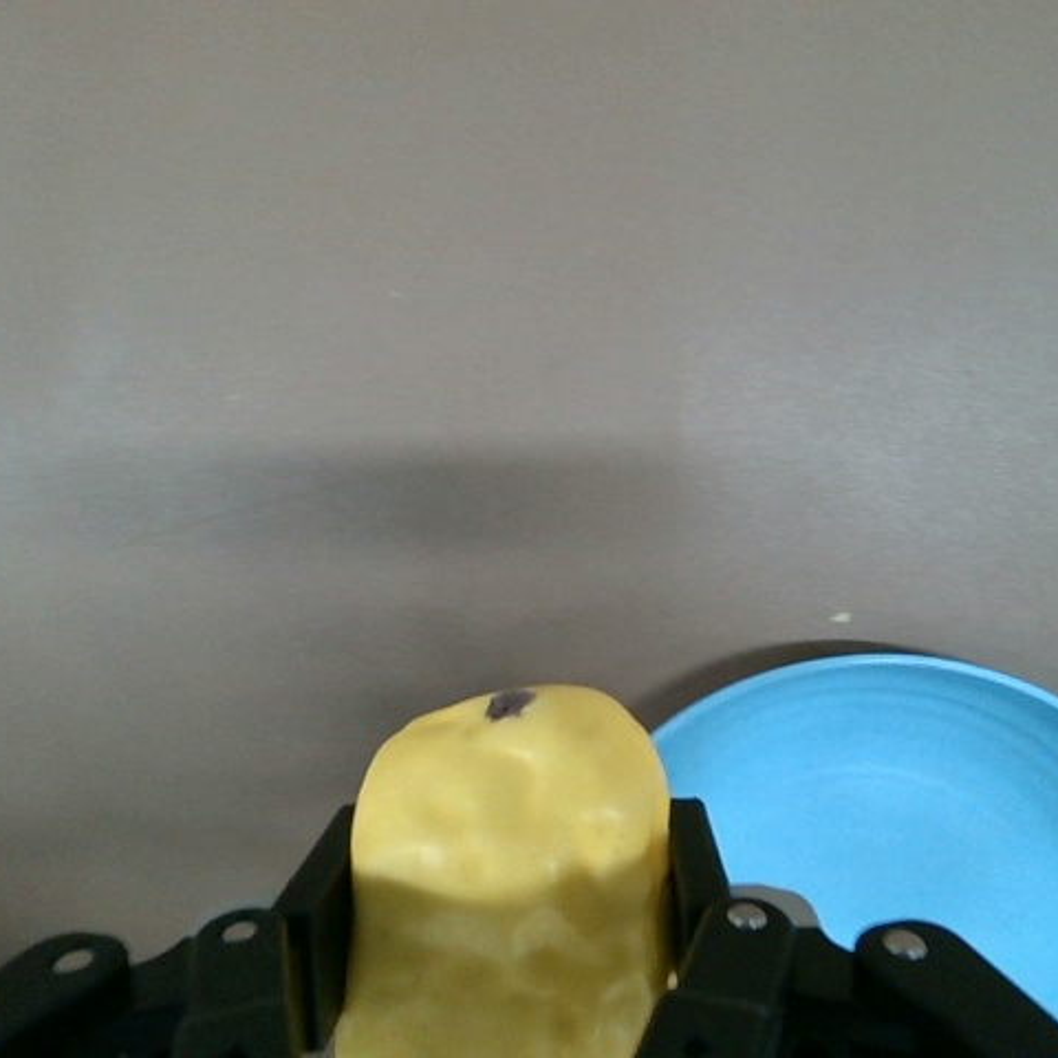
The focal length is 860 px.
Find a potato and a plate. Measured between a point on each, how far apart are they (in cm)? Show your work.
Potato: pixel (510, 871), depth ≈ 12.3 cm
Plate: pixel (946, 847), depth ≈ 25.6 cm
Offset in the image plane ≈ 13.0 cm
Depth offset = 25.6 - 12.3 = 13.3 cm
Straight-line distance = √(offset in the image plane² + depth offset²) = √(13.0² + 13.3²) = 18.6 cm
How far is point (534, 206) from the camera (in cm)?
26.7
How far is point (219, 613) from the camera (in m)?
0.291
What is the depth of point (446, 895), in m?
0.124
